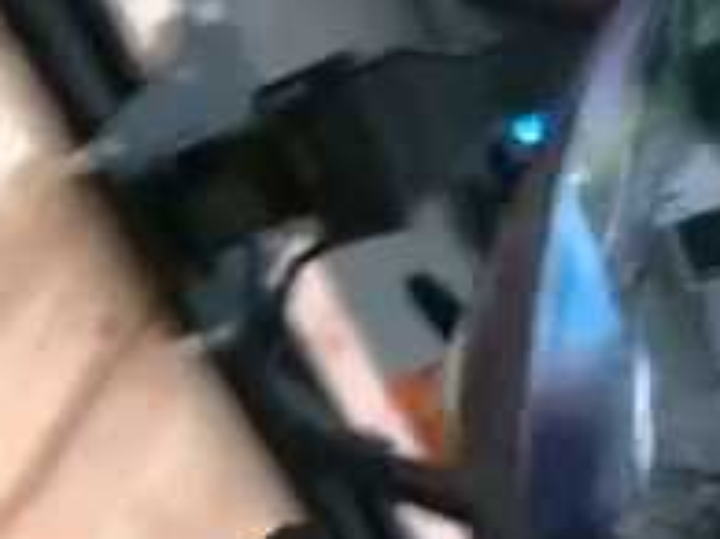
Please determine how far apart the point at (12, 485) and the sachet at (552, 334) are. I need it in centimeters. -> Around 39.2 centimeters.
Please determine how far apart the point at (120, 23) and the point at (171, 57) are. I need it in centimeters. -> Around 4.7 centimeters.
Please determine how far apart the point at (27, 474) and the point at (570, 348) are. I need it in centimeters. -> Around 39.7 centimeters.
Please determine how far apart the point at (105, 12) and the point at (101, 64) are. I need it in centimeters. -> Around 2.9 centimeters.
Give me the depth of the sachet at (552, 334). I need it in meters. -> Around 0.126 meters.
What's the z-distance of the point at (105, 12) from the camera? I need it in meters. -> Around 0.628 meters.
